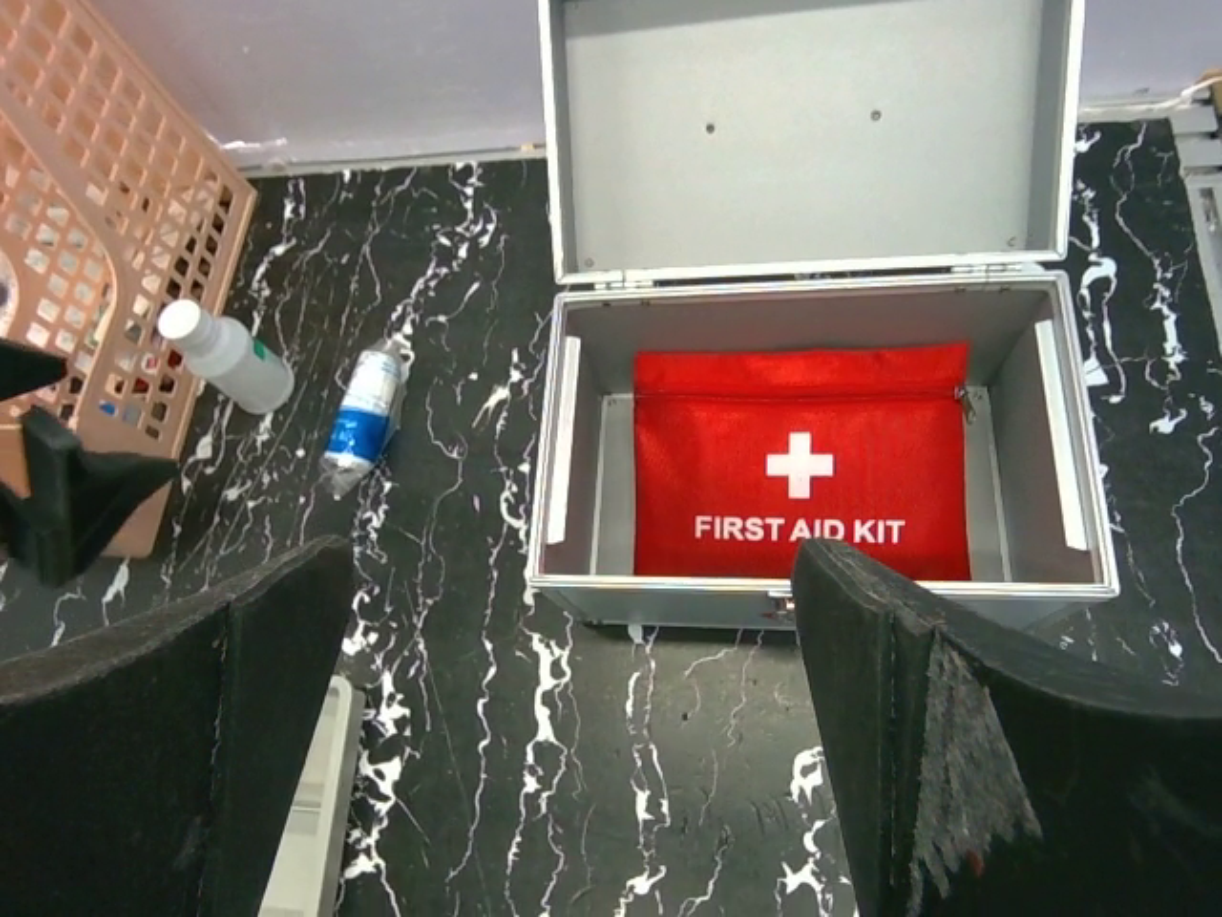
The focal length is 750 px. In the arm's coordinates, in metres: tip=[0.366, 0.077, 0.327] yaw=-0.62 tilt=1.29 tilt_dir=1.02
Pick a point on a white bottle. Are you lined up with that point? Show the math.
White bottle: pixel (218, 348)
Where the gripper would land if it went straight down: (700, 705)
Gap right in the image ≈ -0.295 m
Gap up in the image ≈ 0.222 m
Image right, in the arm's axes = (cos(yaw), sin(yaw)) = (cos(-0.62), sin(-0.62)) = (0.814, -0.581)
Image up, in the arm's axes = (-sin(yaw), cos(yaw)) = (0.581, 0.814)
Move = gap right × image right + gap up × image up = -0.295 × (0.814, -0.581) + 0.222 × (0.581, 0.814) = (-0.111, 0.352) m
Target = tip + move = (0.366, 0.077) + (-0.111, 0.352) = (0.255, 0.429) m
Distance to move = √((-0.111)² + 0.352²) = 0.369 m
Lined up (within 0.02 m)? 0.369 ≥ 0.02, so no
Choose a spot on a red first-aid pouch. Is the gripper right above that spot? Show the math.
Red first-aid pouch: pixel (766, 449)
Where the gripper would land if it went straight down: (700, 705)
Gap right in the image ≈ 0.049 m
Gap up in the image ≈ 0.132 m
Image right, in the arm's axes = (cos(yaw), sin(yaw)) = (cos(-0.62), sin(-0.62)) = (0.814, -0.581)
Image up, in the arm's axes = (-sin(yaw), cos(yaw)) = (0.581, 0.814)
Move = gap right × image right + gap up × image up = 0.049 × (0.814, -0.581) + 0.132 × (0.581, 0.814) = (0.117, 0.079) m
Target = tip + move = (0.366, 0.077) + (0.117, 0.079) = (0.483, 0.156) m
Distance to move = √(0.117² + 0.079²) = 0.141 m
Lined up (within 0.02 m)? 0.141 ≥ 0.02, so no
